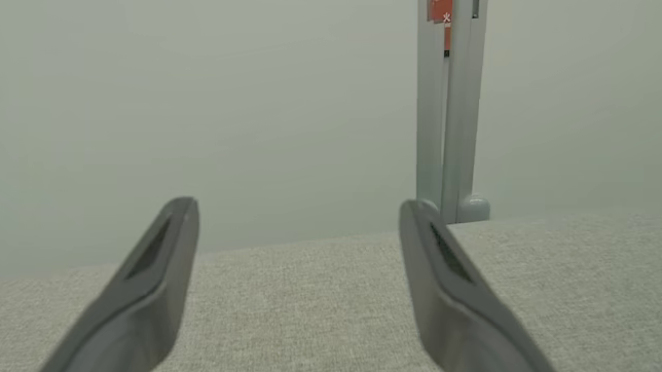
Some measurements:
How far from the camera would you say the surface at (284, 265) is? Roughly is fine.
0.32 m
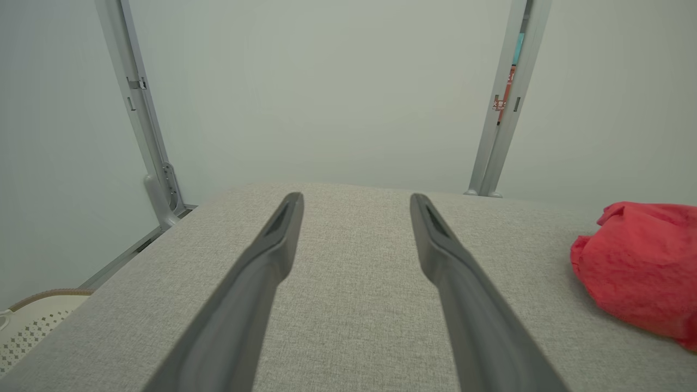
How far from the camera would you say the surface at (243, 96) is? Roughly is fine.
0.74 m
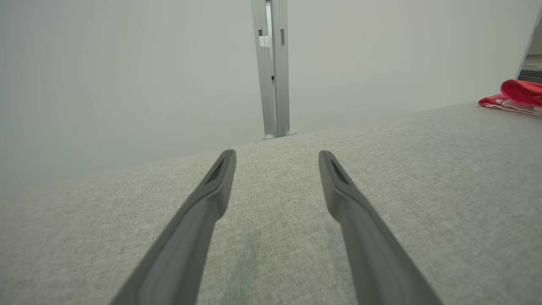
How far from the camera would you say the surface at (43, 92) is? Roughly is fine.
0.41 m
